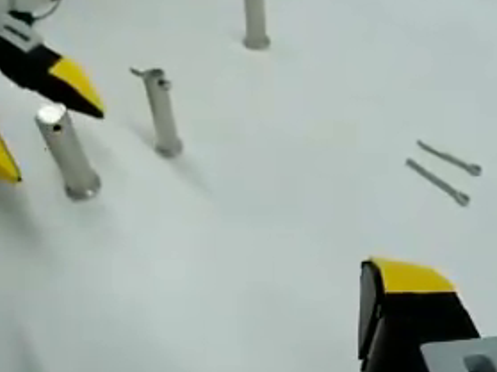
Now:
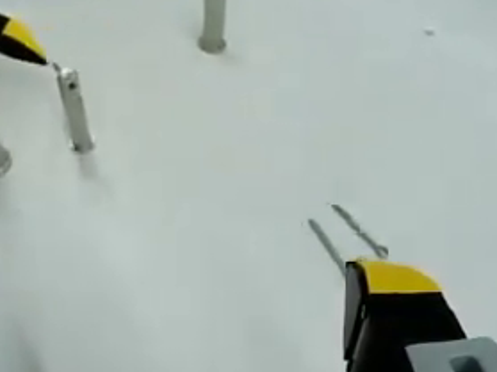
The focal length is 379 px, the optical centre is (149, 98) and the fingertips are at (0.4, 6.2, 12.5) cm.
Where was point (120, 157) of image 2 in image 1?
[208, 156]
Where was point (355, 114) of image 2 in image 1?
[404, 71]
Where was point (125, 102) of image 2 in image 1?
[196, 105]
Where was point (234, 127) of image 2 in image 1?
[306, 104]
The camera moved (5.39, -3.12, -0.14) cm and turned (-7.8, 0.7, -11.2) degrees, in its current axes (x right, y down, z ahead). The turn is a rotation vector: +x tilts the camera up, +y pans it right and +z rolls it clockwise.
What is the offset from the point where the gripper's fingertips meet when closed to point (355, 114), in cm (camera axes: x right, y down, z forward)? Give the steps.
In image 1: (404, 71)
Lens distortion: too large to triangulate
Estimated depth ≈ 27.5 cm
Right of the camera ≈ 16.6 cm
Down from the camera ≈ 1.3 cm
From the fingertips = (right, down, depth) - fingertips = (16.6, 1.3, 27.5) - (0.4, 6.2, 12.5) = (16.2, -4.9, 15.0) cm
Between the fingers? no
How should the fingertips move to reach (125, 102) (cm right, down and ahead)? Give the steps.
In image 1: (196, 105)
Lens distortion: small
Corrected for the turn = (196, 105) rotated by (7.8, -0.7, 11.2) degrees = (194, 62)
Parallax in x = 194 - 125 = 69 px
Pixels from centre = 194 - 149 = 45 px
Depth = (focal length * move right - pixels from centre * move ahead) / parallax = (379 * 5.39 - 45 * (-0.14)) / 69 = (2042.81 - (-6.3)) / 69 = 2049.11 / 69 = 29.7 cm
Right of the camera = (x - centre x) * depth / focal length = (125 - 149) * 29.7 / 379 = -1.9 cm
Down from the camera = (y - centre y) * depth / focal length = (102 - 98) * 29.7 / 379 = 0.3 cm
From the fingertips = (right, down, depth) - fingertips = (-1.9, 0.3, 29.7) - (0.4, 6.2, 12.5) = (-2.3, -5.9, 17.2) cm
Between the fingers? no
